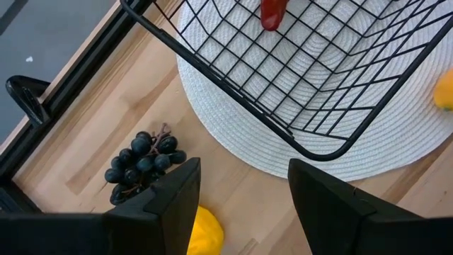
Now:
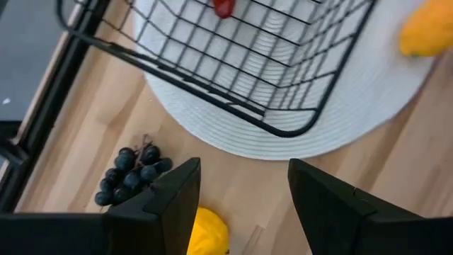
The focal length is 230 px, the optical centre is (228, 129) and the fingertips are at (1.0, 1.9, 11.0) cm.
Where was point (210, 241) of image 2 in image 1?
[206, 242]
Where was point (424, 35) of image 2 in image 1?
out of view
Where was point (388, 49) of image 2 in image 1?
[422, 96]
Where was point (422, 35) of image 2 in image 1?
out of view
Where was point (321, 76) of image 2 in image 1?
[357, 109]
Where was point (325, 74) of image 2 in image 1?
[363, 108]
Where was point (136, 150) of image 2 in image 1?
[153, 136]
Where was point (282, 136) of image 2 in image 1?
[310, 158]
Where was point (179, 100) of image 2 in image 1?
[205, 98]
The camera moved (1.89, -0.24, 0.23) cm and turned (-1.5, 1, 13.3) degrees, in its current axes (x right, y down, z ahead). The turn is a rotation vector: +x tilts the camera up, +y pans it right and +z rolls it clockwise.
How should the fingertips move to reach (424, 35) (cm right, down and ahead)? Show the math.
Match in image 1: out of view, so can't triangulate
Estimated depth ~ 23.1 cm
Right of the camera ~ 20.0 cm
Down from the camera ~ -9.5 cm
From the fingertips = (right, down, depth) - fingertips = (20.0, -9.5, 23.1) - (1.0, 1.9, 11.0) = (19.0, -11.4, 12.1) cm
Between the fingers? no
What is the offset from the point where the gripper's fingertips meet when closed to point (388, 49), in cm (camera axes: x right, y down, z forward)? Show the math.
Match in image 1: (422, 96)
Lens distortion: small
Without the rotation = (422, 96) rotated by (1.5, -1, -13.3) degrees = (403, 47)
Shift in x = 403 - 388 = 15 px
Pixels from centre = 403 - 228 = 175 px
Depth = (focal length * move right - pixels from centre * move ahead) / shift = (230 * 1.89 - 175 * 0.23) / 15 = (434.7 - 40.25) / 15 = 394.45 / 15 = 26.3 cm
Right of the camera ~ 18.7 cm
Down from the camera ~ -9.3 cm
From the fingertips = (right, down, depth) - fingertips = (18.7, -9.3, 26.3) - (1.0, 1.9, 11.0) = (17.7, -11.2, 15.3) cm
Between the fingers? no
